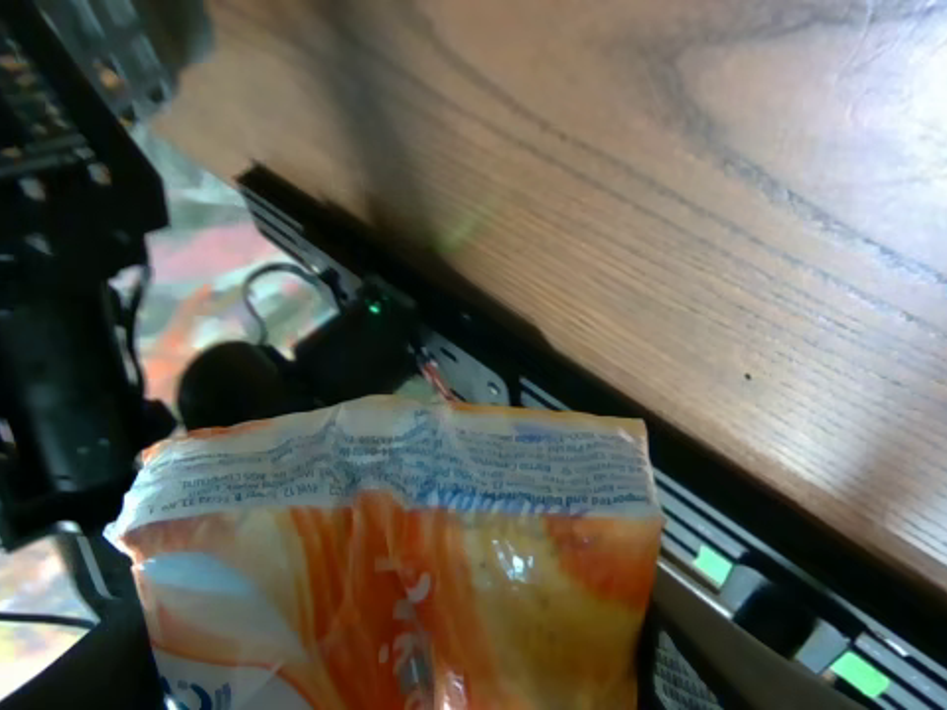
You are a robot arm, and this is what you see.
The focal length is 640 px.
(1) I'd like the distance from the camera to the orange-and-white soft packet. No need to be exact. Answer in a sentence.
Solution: The distance from the camera to the orange-and-white soft packet is 7 cm.
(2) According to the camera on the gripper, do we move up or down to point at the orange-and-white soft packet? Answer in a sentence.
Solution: In the camera picture, the jaws need to travel toward the orange-and-white soft packet by going up.
